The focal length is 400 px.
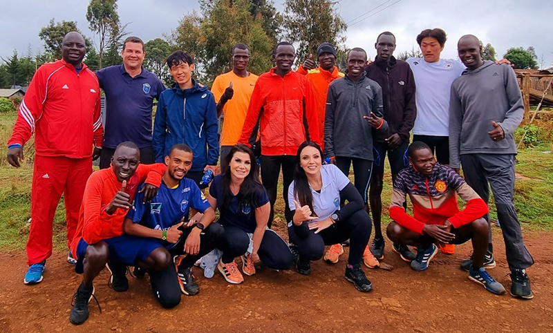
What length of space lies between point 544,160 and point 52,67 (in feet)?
36.3

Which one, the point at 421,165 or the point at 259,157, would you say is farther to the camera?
the point at 259,157

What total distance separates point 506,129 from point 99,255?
12.2ft

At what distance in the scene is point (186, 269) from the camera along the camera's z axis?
3.71m

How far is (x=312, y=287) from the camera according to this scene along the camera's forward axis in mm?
3748

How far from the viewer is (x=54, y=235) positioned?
538 centimetres

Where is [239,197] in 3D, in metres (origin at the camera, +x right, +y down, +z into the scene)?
(-0.36, 0.30, 3.82)

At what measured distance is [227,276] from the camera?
3.82 metres

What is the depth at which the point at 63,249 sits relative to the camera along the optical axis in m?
4.80

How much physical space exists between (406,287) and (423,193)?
3.21 ft

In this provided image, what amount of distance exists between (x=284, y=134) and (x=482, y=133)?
199 centimetres

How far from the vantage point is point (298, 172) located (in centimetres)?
397

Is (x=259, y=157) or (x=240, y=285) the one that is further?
(x=259, y=157)

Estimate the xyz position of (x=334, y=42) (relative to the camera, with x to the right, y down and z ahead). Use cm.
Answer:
(269, -571, 1819)

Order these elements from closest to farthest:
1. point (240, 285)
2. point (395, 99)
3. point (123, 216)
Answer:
point (123, 216) → point (240, 285) → point (395, 99)

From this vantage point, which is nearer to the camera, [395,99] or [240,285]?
[240,285]

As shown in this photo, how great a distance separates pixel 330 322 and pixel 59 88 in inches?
130

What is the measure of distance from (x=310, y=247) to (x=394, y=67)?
225cm

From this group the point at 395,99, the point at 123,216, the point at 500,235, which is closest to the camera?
the point at 123,216

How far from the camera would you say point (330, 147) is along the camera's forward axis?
4.34 meters

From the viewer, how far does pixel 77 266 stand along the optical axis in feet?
10.8

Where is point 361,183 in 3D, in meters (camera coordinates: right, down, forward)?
(0.92, 0.18, 4.32)

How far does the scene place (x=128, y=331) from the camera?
9.68 feet
